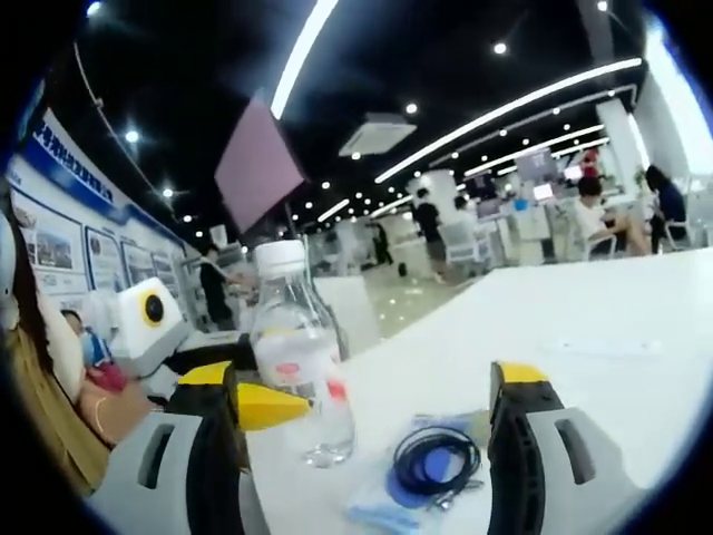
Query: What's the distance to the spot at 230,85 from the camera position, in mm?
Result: 1469 mm
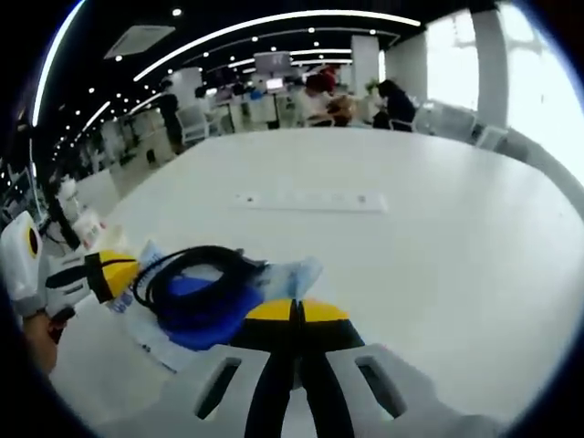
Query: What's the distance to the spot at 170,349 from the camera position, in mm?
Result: 126 mm
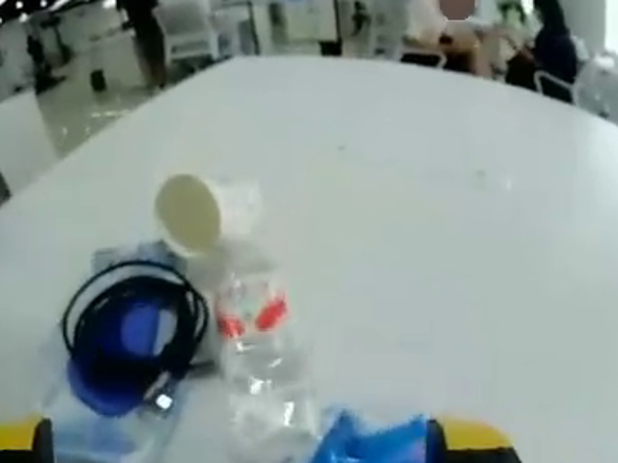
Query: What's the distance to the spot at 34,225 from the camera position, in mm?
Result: 383 mm
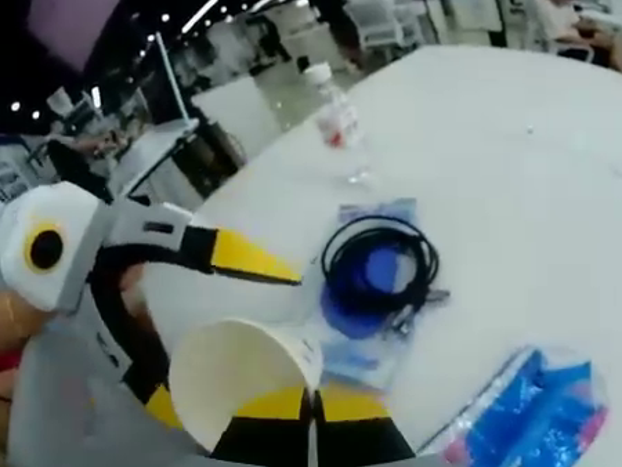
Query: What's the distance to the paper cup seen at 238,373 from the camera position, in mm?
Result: 122 mm
